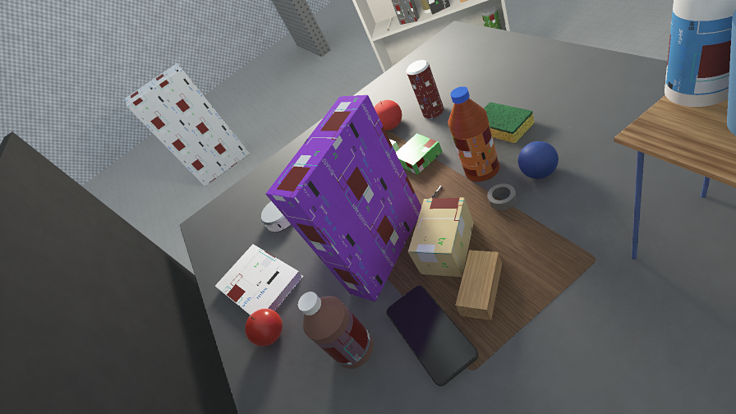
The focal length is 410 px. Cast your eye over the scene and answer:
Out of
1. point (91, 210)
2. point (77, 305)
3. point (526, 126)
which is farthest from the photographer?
point (91, 210)

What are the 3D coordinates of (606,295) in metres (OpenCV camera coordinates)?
(0.330, 0.122, 0.567)

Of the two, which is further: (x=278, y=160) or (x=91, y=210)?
(x=278, y=160)

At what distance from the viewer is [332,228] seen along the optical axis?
597 mm

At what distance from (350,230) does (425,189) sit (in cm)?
26.9

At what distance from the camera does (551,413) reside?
50.2cm

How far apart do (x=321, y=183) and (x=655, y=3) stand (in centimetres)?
234.5

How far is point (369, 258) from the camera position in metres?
0.681

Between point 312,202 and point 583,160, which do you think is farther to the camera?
point 583,160

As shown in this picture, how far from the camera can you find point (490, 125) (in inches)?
33.34

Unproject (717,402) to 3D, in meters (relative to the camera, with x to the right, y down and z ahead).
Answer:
(0.382, 0.214, 0.447)

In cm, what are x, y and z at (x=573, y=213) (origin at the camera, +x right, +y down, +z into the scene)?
(33.7, 1.1, 67.0)

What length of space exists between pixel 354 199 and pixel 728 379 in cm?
50.1

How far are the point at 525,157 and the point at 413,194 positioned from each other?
0.207 m

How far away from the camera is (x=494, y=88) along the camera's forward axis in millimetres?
978

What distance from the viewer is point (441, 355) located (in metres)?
0.596

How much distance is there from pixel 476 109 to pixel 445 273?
286mm

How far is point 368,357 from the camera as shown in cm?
64.8

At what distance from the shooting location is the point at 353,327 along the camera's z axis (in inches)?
23.92

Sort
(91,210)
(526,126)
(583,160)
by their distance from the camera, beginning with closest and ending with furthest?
1. (583,160)
2. (526,126)
3. (91,210)

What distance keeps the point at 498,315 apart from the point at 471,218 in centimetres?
18.5

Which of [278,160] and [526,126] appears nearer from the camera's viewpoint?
[526,126]

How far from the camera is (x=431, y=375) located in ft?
1.909
